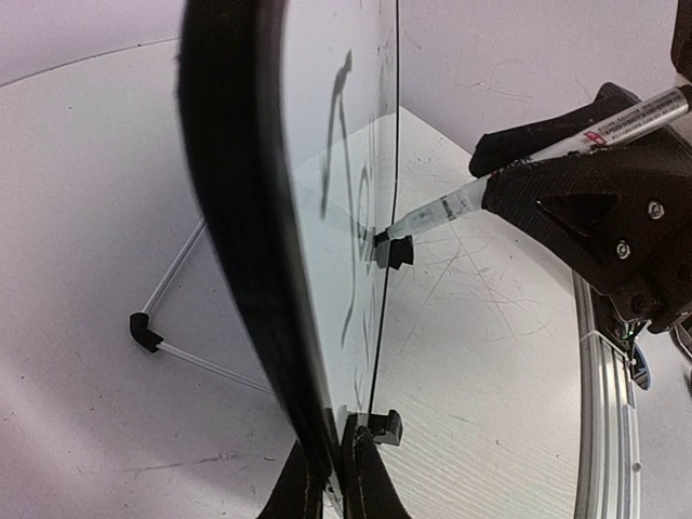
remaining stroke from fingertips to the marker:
44 mm
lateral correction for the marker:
right 41 mm
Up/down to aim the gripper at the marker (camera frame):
up
